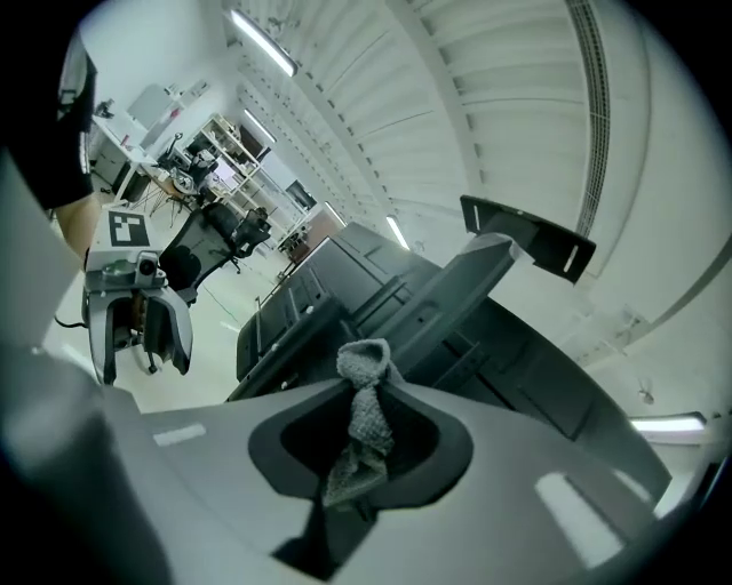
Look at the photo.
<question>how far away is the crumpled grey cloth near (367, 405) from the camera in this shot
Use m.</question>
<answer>0.09m.</answer>
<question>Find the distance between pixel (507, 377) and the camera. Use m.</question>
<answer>0.20m.</answer>
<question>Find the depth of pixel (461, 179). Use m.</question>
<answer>1.18m.</answer>
